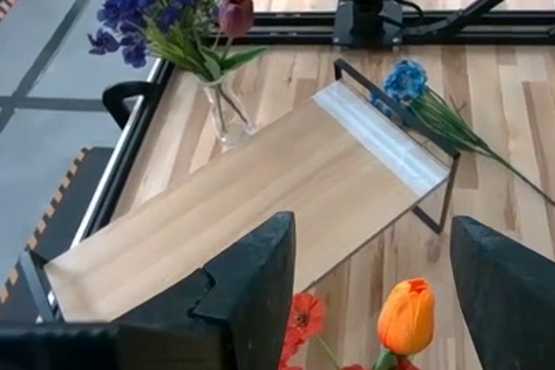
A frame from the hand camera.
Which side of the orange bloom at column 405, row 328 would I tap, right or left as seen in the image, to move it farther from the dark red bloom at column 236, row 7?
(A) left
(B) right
(A) left
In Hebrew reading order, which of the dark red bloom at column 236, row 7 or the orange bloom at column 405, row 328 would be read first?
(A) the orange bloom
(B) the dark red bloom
(A) the orange bloom
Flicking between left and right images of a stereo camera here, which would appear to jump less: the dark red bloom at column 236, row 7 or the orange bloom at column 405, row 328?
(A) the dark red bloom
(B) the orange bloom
(A) the dark red bloom
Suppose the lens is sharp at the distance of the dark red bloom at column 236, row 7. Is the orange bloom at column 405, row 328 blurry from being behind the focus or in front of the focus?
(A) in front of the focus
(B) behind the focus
(A) in front of the focus
